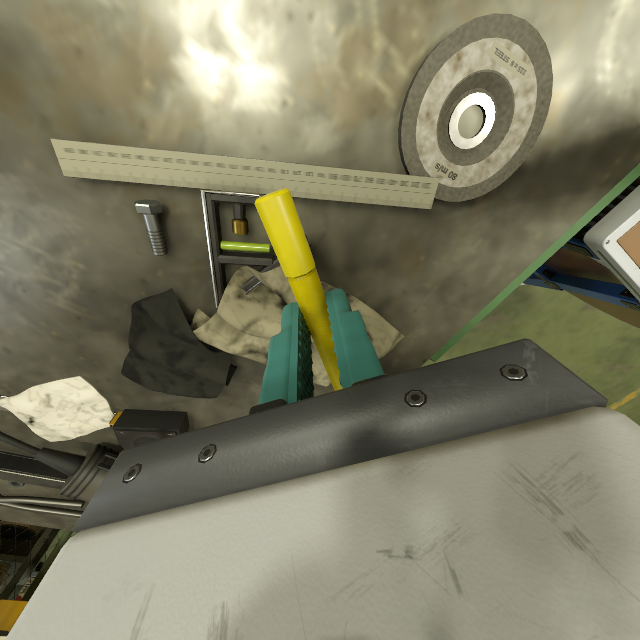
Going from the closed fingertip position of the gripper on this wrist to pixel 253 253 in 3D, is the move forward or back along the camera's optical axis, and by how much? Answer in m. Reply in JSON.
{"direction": "forward", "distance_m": 0.100}

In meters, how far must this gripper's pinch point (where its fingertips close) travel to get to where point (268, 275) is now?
0.093

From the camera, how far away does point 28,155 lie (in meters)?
0.205

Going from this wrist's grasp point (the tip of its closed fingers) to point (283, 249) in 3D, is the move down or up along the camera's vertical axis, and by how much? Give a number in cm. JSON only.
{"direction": "up", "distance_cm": 2.7}

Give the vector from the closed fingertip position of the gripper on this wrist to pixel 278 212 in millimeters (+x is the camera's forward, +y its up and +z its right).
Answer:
(-41, 40, -16)

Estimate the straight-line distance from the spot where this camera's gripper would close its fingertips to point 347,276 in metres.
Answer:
0.131

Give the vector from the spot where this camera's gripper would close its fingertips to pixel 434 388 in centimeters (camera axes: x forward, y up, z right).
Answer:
(-9.5, -2.1, 2.7)

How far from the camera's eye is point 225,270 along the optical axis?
10.33 inches

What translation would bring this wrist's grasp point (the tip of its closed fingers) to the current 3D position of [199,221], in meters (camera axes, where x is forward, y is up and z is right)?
(0.084, 0.084, -0.107)

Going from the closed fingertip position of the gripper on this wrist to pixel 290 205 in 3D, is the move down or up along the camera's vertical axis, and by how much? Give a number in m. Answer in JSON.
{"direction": "up", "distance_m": 0.044}

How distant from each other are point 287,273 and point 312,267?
0.013m

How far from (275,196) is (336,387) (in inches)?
4.62

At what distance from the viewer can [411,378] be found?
6.2cm

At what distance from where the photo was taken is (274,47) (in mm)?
181

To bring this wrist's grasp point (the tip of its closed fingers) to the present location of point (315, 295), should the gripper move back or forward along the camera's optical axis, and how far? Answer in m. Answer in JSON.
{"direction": "back", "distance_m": 0.019}

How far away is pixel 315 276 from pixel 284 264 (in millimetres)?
17

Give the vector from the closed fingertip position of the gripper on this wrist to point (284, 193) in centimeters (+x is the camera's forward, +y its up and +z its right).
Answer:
(-4.3, 4.8, -1.3)

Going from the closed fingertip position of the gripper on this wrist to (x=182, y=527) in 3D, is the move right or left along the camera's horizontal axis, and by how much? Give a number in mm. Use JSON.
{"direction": "left", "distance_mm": 24}

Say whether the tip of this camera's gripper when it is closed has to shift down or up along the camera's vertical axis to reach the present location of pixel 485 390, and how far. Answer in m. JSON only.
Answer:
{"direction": "down", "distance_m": 0.020}

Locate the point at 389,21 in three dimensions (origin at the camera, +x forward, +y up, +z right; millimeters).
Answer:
(178, 203, 47)
